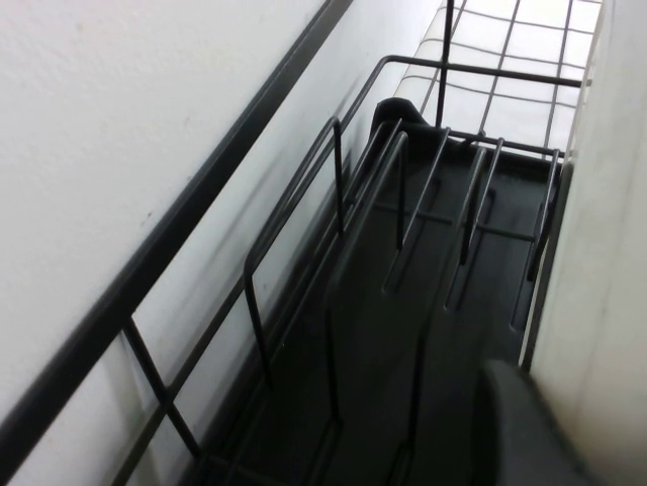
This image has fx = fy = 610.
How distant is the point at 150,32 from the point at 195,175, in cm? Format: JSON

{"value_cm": 4.8}

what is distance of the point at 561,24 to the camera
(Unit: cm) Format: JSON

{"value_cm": 46.5}

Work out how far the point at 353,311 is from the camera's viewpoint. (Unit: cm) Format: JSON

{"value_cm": 30.3}

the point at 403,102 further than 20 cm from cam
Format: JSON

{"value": true}

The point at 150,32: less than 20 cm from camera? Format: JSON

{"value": true}

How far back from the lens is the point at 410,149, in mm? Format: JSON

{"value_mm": 362}

